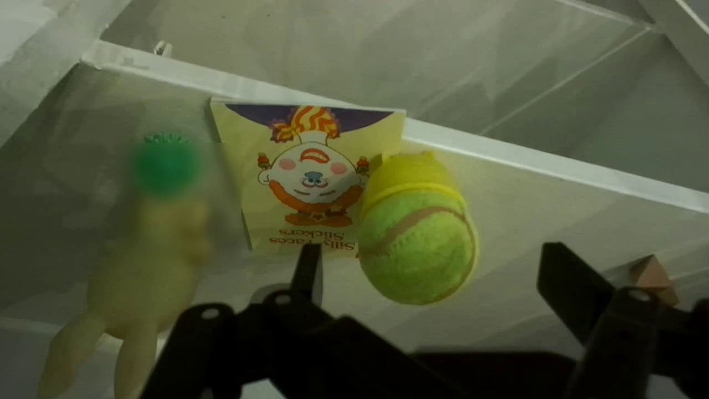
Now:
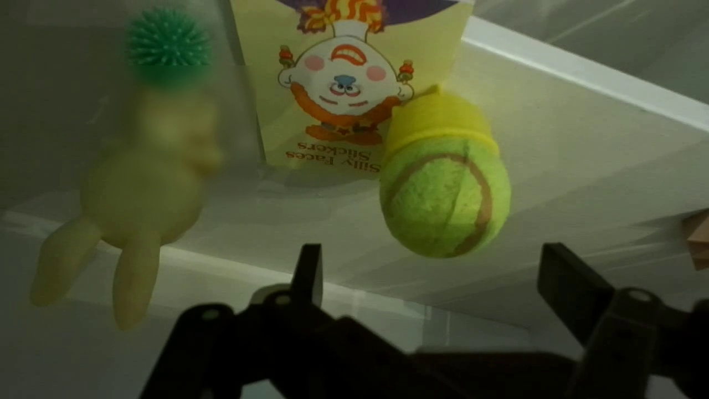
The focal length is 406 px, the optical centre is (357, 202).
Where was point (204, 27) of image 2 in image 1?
[195, 145]
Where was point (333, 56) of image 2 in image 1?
[302, 158]
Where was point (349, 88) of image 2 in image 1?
[318, 182]
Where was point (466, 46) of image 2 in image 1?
[407, 143]
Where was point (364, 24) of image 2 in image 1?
[324, 133]
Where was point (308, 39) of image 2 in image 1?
[280, 146]
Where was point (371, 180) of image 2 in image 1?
[348, 257]
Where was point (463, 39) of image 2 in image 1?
[403, 137]
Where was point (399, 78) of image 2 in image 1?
[358, 171]
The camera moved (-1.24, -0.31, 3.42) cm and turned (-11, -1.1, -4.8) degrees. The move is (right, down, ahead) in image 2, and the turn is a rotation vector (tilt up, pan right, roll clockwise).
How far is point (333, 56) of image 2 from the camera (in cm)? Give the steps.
In image 1: (302, 158)
Lens distortion: small
With the camera's turn undone = (302, 158) rotated by (11, 1.1, 4.8) degrees = (315, 72)
Disparity in x = 315 - 333 = -18 px
Pixels from centre = 315 - 357 = -42 px
Depth = (focal length × move right - pixels from centre × move ahead) / disparity = (406 × (-1.24) - (-42) × 3.42) / (-18) = (-503.44 - (-143.64)) / (-18) = -359.8 / (-18) = 20.0 cm
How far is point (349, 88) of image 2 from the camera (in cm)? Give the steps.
In image 1: (318, 182)
Lens distortion: small
With the camera's turn undone = (318, 182) rotated by (11, 1.1, 4.8) degrees = (330, 99)
Disparity in x = 330 - 349 = -19 px
Pixels from centre = 330 - 357 = -27 px
Depth = (focal length × move right - pixels from centre × move ahead) / disparity = (406 × (-1.24) - (-27) × 3.42) / (-19) = (-503.44 - (-92.34)) / (-19) = -411.1 / (-19) = 21.6 cm
